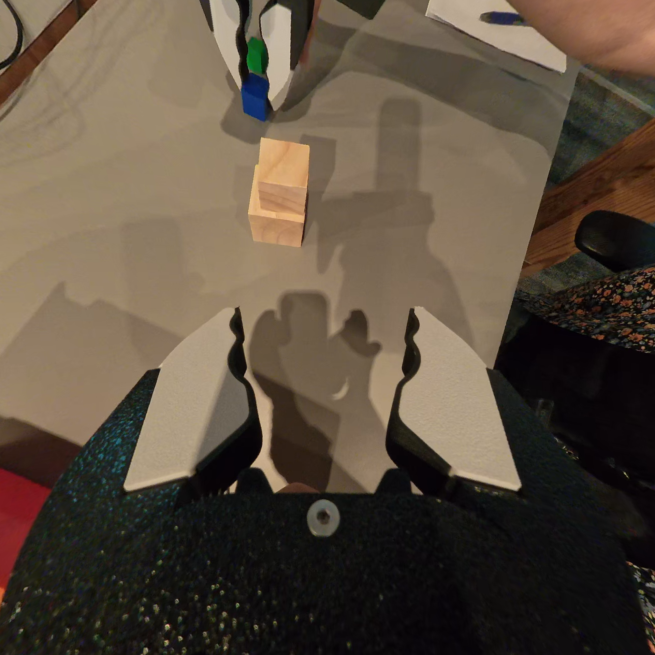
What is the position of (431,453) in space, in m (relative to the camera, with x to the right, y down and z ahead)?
(0.024, 0.029, 0.063)

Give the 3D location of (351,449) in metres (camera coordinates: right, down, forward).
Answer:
(0.024, 0.120, 0.271)

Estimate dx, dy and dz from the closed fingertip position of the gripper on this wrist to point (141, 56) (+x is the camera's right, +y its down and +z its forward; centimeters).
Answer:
(-20.9, -29.5, 16.6)

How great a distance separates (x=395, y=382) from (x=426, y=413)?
22.5cm

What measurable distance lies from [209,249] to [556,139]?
0.489 m

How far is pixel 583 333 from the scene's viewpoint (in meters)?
0.349

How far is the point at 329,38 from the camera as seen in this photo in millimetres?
354

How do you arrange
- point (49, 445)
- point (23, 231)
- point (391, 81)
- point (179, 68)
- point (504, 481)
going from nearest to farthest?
point (504, 481), point (49, 445), point (23, 231), point (179, 68), point (391, 81)

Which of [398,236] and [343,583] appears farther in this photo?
[398,236]

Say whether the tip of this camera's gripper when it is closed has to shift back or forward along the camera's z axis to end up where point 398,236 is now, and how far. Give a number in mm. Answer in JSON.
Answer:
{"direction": "forward", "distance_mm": 178}

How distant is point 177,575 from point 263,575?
0.52 inches

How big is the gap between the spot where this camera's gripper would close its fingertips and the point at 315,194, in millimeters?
222

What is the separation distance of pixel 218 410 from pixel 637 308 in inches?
17.44

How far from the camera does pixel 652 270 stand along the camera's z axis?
1.022ft

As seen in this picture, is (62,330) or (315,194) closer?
(62,330)

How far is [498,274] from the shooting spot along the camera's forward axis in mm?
333

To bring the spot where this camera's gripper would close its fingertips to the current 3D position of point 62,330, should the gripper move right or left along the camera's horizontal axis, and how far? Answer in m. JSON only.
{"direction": "left", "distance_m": 0.240}

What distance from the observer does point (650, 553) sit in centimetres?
25.1

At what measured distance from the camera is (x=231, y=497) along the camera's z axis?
5.2 cm

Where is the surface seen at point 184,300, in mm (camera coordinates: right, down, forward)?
(-141, -27, 271)

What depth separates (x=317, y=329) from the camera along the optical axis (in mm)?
287

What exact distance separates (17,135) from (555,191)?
4.089 ft

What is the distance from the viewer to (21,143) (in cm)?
27.2

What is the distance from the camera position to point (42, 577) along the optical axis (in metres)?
0.045

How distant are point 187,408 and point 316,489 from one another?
0.752 feet

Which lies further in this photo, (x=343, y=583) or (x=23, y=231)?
(x=23, y=231)

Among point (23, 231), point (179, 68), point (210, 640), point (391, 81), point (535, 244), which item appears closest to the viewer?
point (210, 640)
